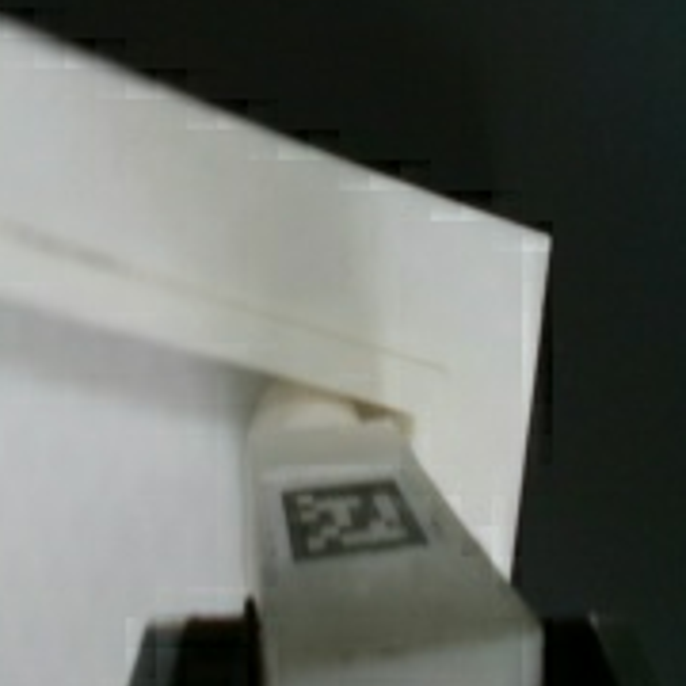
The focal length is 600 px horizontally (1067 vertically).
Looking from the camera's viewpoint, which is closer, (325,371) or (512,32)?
(325,371)

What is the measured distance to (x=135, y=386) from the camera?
14.5 centimetres

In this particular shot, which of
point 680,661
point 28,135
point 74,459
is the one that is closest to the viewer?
point 28,135

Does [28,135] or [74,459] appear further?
[74,459]

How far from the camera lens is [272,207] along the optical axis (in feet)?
0.393

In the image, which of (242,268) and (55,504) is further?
(55,504)

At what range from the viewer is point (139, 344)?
5.66 inches

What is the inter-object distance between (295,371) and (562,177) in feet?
0.265

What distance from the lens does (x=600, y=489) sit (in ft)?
0.554

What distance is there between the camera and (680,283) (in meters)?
0.166

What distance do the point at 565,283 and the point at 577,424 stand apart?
0.074 feet

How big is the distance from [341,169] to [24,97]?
0.059 metres

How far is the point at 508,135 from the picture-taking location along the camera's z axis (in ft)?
0.509

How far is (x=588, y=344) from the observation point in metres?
0.164

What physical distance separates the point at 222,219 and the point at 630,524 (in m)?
0.125

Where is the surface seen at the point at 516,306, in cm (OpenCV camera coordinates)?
(3.7, -0.4, 13.0)

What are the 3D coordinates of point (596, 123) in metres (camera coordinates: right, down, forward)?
(0.067, -0.032, 0.158)

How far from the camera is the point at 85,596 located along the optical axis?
14.9 centimetres

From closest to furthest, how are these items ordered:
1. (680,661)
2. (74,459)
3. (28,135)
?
(28,135), (74,459), (680,661)

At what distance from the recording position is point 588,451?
0.167 metres

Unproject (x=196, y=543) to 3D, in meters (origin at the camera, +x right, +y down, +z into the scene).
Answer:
(-0.037, 0.028, 0.151)

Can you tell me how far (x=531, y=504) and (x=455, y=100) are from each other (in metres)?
0.066

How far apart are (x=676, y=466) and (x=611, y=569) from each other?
0.025 meters
